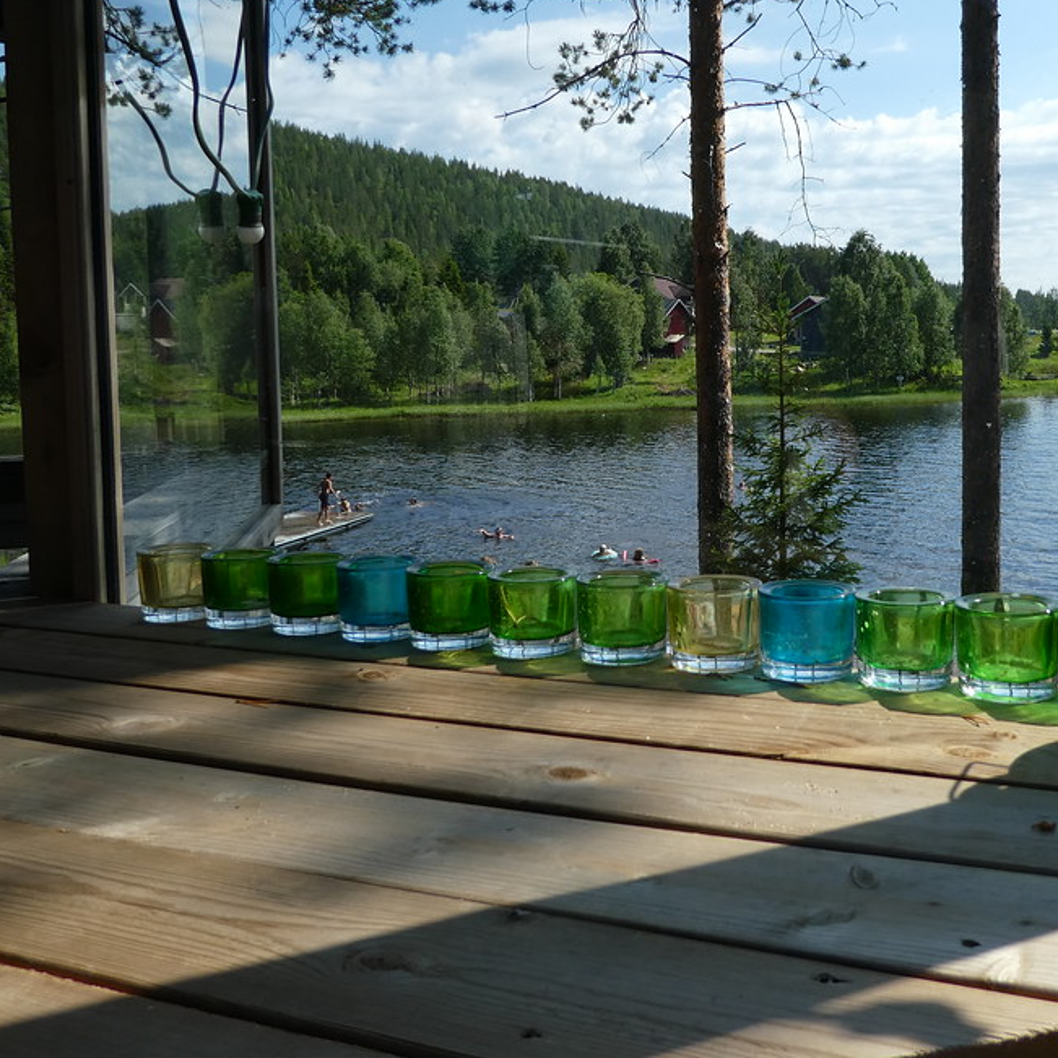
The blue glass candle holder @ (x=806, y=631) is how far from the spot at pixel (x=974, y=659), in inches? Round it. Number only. 4
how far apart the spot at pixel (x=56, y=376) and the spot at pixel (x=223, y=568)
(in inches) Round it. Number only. 10
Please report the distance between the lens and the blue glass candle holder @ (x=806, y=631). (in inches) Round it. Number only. 35
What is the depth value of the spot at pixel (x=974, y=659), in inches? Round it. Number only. 34
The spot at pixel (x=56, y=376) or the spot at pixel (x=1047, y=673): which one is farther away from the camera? spot at pixel (x=56, y=376)
